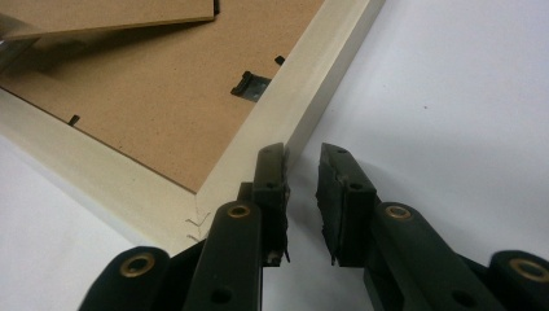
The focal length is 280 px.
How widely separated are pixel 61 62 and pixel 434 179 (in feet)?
0.78

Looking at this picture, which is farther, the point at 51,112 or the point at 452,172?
the point at 51,112

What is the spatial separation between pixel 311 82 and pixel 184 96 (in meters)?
0.07

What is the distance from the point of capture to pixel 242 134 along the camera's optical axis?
107mm

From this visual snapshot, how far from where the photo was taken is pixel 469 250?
9.5 centimetres

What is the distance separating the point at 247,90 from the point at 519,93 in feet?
0.38

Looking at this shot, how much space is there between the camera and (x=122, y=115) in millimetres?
150

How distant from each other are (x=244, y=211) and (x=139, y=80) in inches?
5.09

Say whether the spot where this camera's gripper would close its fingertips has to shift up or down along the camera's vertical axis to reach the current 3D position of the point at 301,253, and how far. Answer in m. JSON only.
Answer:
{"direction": "down", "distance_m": 0.031}

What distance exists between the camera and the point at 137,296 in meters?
0.05

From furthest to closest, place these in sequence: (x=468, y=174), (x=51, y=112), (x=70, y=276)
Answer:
1. (x=51, y=112)
2. (x=70, y=276)
3. (x=468, y=174)

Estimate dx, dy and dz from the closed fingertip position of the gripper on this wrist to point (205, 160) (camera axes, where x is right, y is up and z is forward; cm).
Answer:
(-3.7, 0.5, 0.2)

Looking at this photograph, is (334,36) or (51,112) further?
(51,112)

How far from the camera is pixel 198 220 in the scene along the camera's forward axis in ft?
0.31

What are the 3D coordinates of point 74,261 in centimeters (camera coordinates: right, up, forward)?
(-9.4, -5.0, 13.1)

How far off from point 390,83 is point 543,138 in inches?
2.40

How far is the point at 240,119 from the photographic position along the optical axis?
122mm

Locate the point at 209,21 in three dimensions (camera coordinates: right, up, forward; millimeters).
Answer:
(-40, 83, 175)

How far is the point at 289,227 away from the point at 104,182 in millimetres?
80

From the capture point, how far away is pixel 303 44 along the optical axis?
0.13 meters

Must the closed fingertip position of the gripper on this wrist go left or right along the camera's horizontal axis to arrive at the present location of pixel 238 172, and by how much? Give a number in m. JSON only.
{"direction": "left", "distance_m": 0.021}

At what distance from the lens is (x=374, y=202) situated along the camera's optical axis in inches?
2.80

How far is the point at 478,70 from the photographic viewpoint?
126 millimetres

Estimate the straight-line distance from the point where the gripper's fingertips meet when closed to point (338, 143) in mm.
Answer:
25

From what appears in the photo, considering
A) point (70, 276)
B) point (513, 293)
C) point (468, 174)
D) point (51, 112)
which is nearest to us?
point (513, 293)

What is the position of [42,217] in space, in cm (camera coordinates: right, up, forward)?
(-12.4, -3.3, 14.9)

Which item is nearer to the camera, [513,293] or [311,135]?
[513,293]
